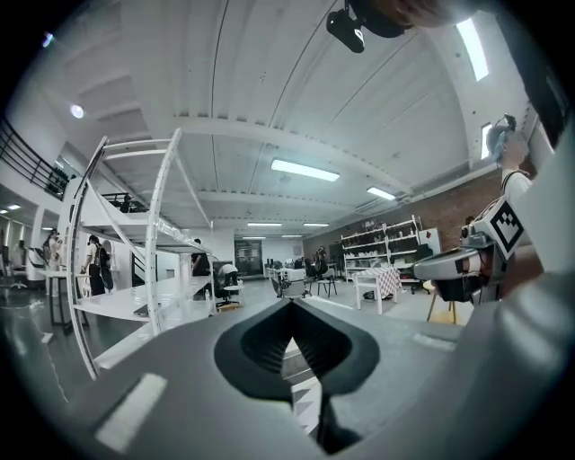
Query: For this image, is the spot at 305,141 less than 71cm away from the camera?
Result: nope
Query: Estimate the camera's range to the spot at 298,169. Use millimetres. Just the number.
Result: 1886
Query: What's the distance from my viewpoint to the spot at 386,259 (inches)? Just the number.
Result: 139.2
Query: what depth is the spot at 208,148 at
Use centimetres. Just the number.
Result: 166.9
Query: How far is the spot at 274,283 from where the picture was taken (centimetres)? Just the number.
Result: 297.6
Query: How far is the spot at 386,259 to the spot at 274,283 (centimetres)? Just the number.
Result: 341.1
